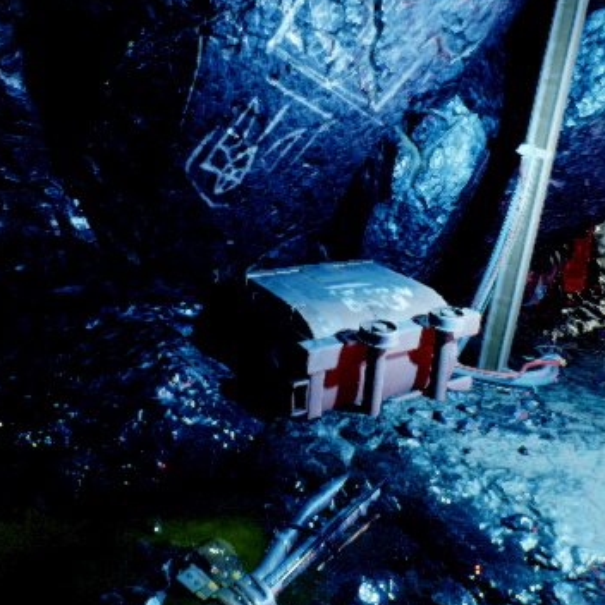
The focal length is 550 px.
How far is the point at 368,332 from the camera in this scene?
11.9 feet

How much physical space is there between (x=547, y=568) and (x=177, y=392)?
2.10 m

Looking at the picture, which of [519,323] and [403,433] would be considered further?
[519,323]

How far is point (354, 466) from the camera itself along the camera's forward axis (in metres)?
3.34

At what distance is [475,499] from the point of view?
3147 mm

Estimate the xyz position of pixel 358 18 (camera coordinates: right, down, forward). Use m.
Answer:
(0.41, -2.09, 3.74)

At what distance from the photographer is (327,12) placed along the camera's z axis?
11.9 feet

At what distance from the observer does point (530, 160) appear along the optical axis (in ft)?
14.5

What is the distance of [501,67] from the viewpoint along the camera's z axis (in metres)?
4.80

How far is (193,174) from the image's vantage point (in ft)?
13.9

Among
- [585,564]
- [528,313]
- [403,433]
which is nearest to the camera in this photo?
[585,564]

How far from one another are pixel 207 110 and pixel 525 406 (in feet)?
10.7

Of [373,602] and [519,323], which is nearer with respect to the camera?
[373,602]

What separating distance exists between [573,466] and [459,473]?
75cm

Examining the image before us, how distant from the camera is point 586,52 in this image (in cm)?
426

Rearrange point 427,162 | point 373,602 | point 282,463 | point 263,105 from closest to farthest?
point 373,602, point 282,463, point 263,105, point 427,162

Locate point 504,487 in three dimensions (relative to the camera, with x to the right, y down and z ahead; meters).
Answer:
(1.08, 0.96, 3.22)

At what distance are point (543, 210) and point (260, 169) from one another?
3090 millimetres

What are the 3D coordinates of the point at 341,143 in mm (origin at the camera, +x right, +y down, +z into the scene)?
(332, -1387, 4600)

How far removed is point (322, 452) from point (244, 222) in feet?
7.27

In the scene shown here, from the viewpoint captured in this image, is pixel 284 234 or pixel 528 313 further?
pixel 528 313

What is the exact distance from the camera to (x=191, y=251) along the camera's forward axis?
4.87 meters

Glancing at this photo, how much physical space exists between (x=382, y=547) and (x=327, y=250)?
3.11m
